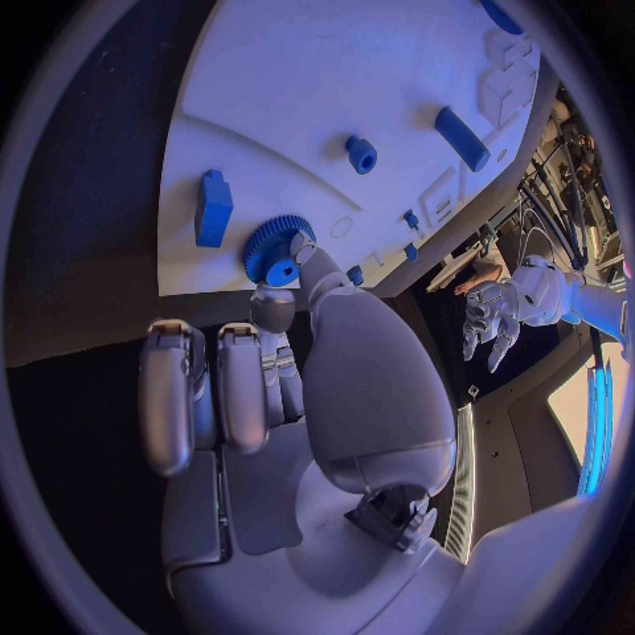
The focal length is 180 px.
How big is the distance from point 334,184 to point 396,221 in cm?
13.1

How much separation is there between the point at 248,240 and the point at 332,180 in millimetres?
66

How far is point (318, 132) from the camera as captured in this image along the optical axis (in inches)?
2.55

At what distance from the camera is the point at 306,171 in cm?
9.3

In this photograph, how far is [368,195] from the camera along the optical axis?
119mm

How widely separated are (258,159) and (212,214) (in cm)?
3.6

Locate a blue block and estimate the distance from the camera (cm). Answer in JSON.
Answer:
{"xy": [212, 207], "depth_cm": 5.9}

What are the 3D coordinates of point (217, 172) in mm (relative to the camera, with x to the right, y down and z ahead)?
(-46, -56, 68)

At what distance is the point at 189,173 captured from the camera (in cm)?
6.3

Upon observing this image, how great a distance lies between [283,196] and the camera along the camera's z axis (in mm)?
102

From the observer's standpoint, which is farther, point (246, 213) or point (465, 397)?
point (465, 397)

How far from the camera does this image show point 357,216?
6.00 inches

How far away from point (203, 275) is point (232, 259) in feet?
0.086

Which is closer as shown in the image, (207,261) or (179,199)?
(179,199)

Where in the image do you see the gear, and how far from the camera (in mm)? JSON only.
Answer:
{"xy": [275, 250], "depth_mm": 119}

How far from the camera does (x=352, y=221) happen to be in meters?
0.155

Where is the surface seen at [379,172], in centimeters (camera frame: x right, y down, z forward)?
(4.5, -8.0, 10.2)

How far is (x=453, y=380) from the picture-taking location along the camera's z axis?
2.189 metres

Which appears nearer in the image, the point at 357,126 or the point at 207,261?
the point at 357,126
